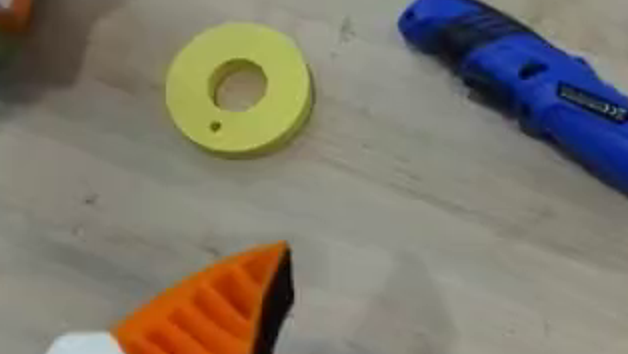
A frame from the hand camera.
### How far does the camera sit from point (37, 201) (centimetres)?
~48.4cm.

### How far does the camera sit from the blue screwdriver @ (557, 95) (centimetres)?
~40.8cm.

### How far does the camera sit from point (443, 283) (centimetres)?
~42.4cm.

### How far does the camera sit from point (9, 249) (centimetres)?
~47.6cm.

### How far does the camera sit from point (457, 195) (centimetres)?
~44.1cm.

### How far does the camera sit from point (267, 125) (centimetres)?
~46.0cm.

